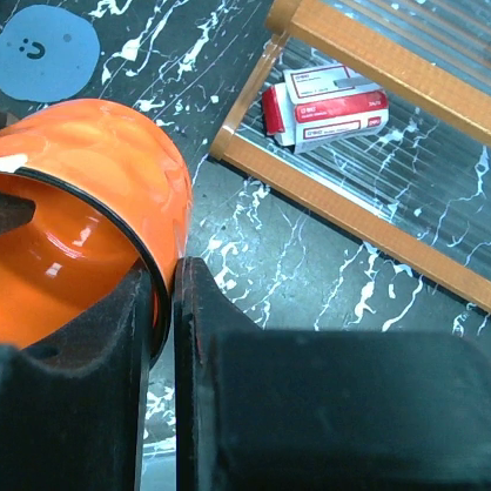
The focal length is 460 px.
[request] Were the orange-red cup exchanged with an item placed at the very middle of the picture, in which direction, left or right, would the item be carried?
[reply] left
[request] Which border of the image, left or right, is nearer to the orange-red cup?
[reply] left
